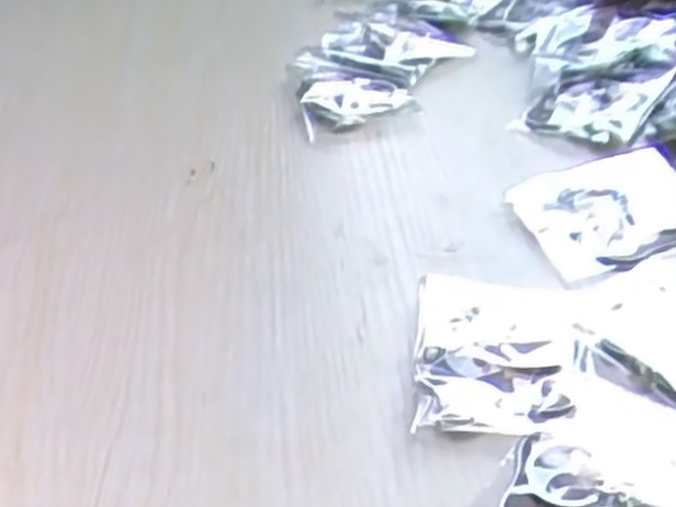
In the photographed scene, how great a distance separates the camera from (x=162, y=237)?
14.31 inches

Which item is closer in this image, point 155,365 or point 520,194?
point 155,365

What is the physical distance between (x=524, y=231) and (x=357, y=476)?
13.2 centimetres

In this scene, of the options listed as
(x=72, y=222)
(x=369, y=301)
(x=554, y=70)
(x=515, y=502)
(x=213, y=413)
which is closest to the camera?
(x=515, y=502)

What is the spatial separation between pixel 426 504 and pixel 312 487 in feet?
0.115

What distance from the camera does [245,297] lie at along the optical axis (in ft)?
1.099

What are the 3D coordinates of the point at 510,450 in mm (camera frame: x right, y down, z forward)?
(53, 60, 263)

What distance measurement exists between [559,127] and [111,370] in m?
0.226

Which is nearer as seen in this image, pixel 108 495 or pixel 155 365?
pixel 108 495

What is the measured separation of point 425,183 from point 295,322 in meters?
0.095

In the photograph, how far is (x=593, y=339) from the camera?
29.5 cm

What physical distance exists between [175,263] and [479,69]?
192 millimetres

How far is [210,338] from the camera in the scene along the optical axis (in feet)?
1.048

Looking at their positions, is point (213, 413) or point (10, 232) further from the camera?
point (10, 232)

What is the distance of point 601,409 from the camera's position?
27.1 centimetres

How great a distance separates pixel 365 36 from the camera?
45.1 centimetres

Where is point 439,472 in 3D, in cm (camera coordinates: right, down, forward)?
(3.1, 6.7, 26.3)

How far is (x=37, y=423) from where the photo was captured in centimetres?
29.4

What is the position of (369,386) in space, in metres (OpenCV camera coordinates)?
(0.011, 0.045, 0.290)

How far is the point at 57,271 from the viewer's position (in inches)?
13.79

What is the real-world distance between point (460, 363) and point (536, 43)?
0.224 m

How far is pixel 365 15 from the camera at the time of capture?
48.6 centimetres

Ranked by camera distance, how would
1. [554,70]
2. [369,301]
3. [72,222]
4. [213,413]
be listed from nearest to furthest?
1. [213,413]
2. [369,301]
3. [72,222]
4. [554,70]
